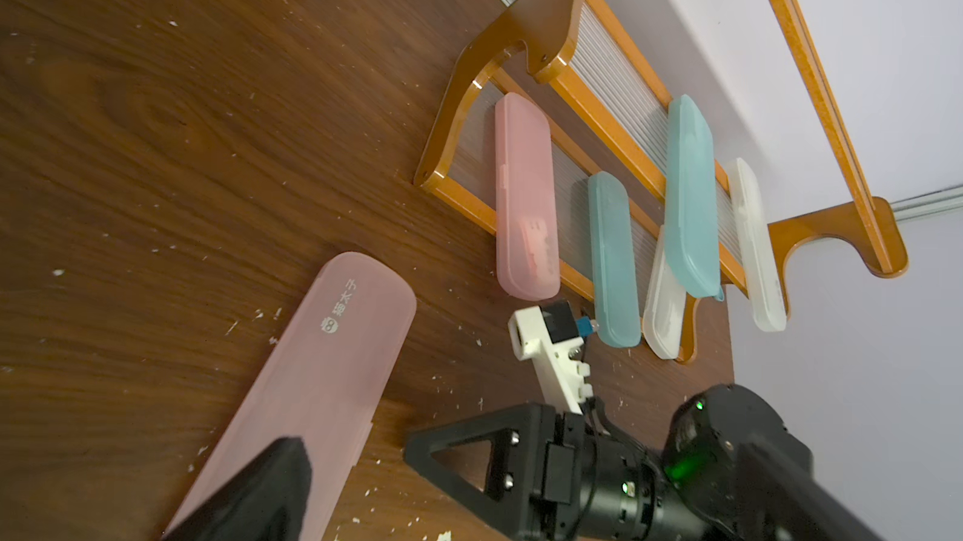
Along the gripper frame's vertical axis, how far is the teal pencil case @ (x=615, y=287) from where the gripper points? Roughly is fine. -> The gripper's vertical error to the teal pencil case @ (x=615, y=287), expressed in its own frame, is 0.22 m down.
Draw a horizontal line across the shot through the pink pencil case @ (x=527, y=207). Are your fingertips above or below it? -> In the shot, the fingertips are below the pink pencil case @ (x=527, y=207).
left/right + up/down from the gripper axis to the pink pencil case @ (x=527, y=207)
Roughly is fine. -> Shift 0.01 m to the left and 0.10 m down.
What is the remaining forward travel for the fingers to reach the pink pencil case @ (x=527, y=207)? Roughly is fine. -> Estimated 0.32 m.
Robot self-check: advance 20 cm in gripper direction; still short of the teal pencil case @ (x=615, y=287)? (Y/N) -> Y
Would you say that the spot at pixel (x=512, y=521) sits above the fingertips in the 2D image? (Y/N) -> N.
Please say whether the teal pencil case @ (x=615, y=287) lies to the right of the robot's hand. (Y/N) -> Y
